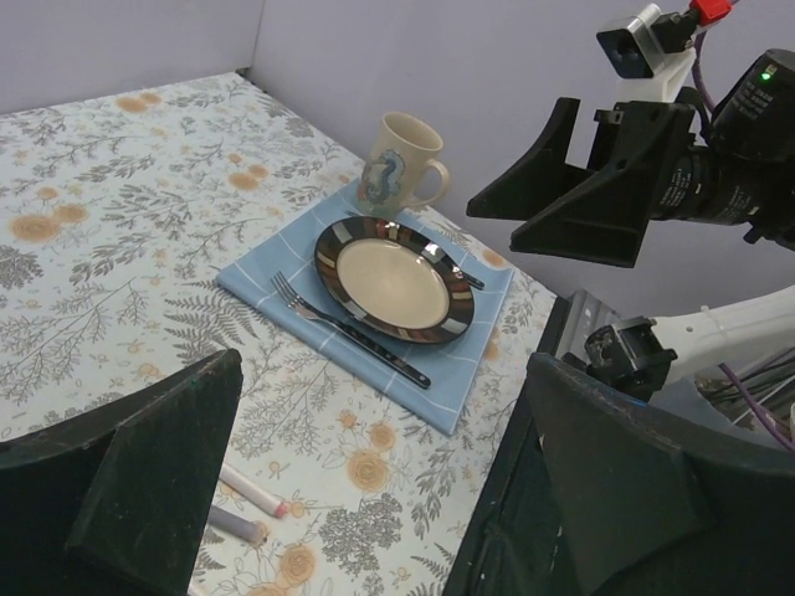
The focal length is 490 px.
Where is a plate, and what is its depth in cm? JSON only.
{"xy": [393, 278], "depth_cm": 64.7}
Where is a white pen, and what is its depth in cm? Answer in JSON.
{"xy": [230, 477], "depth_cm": 39.5}
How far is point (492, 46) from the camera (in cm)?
72.5
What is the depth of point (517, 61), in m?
0.719
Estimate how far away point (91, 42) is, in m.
0.628
